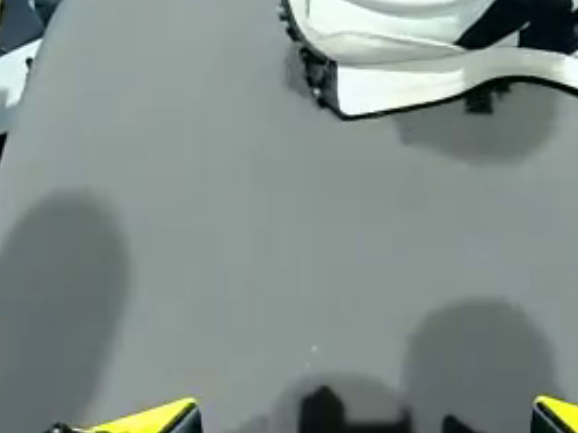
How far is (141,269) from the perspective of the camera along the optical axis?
258mm

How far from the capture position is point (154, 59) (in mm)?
324

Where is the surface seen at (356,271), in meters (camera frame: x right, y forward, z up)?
(0.034, 0.229, -0.028)

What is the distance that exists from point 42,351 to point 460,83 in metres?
0.30

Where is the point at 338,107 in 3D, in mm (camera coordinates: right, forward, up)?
(27, 259, 63)

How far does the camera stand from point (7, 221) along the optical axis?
301 mm

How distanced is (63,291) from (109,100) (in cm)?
14.2

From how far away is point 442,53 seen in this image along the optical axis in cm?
22.3

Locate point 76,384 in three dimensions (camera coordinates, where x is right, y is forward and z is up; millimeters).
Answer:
(-130, 240, -95)

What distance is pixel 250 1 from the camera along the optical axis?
328 mm

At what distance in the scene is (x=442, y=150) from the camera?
0.804ft

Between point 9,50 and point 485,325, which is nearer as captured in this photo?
point 485,325

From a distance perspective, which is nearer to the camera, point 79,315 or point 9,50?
point 79,315

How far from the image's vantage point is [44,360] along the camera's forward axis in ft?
0.82

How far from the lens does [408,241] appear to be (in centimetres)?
22.9

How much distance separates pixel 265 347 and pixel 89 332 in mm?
111

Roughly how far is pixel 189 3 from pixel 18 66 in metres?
0.61

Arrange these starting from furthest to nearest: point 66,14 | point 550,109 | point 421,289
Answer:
point 66,14 → point 550,109 → point 421,289

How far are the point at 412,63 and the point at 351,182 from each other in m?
0.07

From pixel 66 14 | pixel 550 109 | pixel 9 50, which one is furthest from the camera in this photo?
pixel 9 50

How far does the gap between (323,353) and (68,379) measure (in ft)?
0.52

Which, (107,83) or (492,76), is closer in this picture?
(492,76)

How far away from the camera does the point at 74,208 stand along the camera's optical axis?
288mm
